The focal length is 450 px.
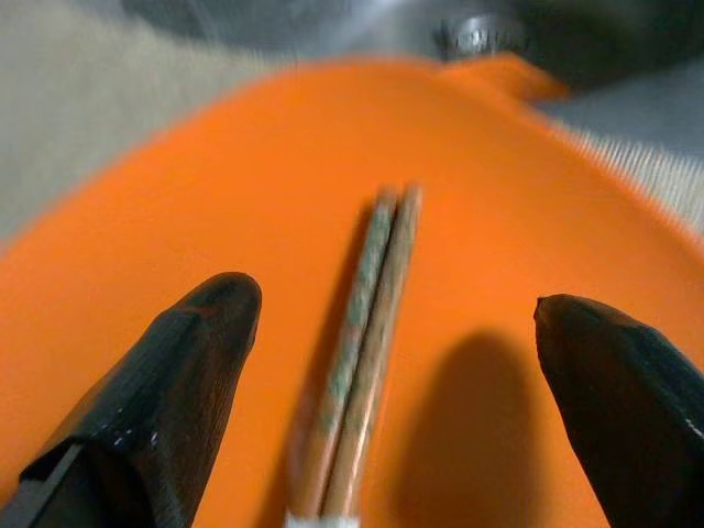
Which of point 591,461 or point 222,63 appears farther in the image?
point 222,63

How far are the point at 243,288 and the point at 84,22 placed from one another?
23.5cm

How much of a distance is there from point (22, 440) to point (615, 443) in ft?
0.442

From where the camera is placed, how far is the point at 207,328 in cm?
7.4

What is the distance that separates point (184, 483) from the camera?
2.61 inches

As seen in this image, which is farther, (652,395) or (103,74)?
(103,74)

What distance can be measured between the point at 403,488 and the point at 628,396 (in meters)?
0.049

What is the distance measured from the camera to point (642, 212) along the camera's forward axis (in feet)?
0.387

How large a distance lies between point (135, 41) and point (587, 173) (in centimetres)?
22.3

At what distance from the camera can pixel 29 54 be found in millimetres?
230

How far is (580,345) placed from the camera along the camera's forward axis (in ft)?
0.271

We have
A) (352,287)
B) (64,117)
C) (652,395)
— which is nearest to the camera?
(652,395)

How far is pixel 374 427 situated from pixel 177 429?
0.047 meters

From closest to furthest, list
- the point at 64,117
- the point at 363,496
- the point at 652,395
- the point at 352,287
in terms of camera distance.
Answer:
the point at 652,395, the point at 363,496, the point at 352,287, the point at 64,117

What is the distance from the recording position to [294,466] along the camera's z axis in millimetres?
99

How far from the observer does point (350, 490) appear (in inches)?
3.52

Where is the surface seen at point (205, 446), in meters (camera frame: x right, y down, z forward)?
(-0.025, 0.030, 0.074)

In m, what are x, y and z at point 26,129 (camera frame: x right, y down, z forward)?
(-0.151, -0.064, 0.203)

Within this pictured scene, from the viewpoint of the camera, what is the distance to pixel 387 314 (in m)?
0.109

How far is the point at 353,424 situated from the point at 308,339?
0.027 meters

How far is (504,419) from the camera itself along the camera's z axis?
3.86 inches

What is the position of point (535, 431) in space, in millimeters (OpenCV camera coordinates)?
(39, 35, 96)
